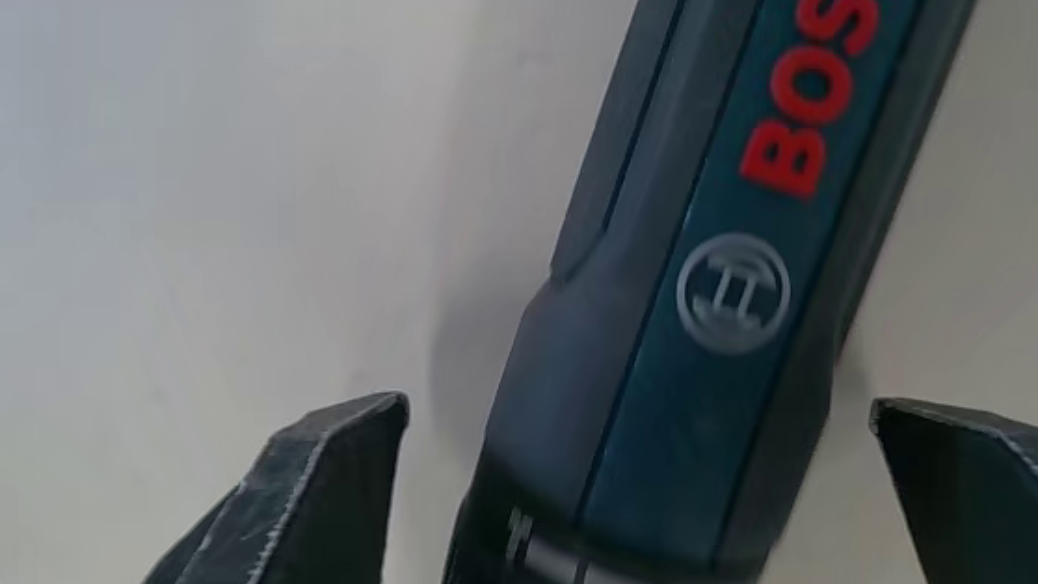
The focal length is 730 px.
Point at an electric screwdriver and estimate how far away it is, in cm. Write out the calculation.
Location: (659, 411)
Endpoints: (559, 239), (842, 342)
Size in pixels = √((842 − 559)² + (342 − 239)²) = 301 px
Physical size ≈ 3.4 cm
Distance = focal length × physical size ÷ size in pixels = 730 × 3.4 ÷ 301 = 8.2 cm
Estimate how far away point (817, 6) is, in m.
0.070
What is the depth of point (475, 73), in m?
0.100
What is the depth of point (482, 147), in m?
0.102
